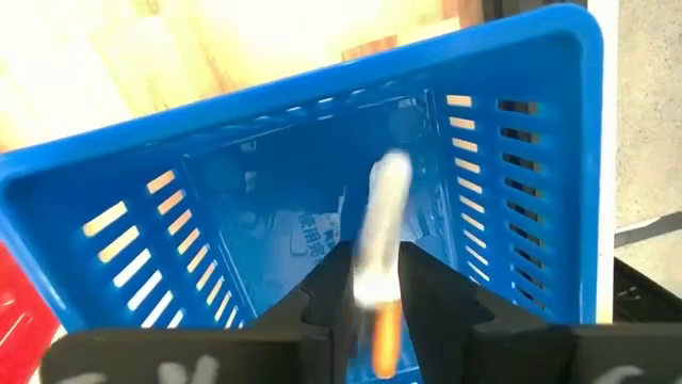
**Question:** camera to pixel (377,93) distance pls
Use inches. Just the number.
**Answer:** 4.3

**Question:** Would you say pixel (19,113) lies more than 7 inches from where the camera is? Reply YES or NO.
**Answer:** NO.

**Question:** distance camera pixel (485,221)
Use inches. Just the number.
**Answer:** 4.5

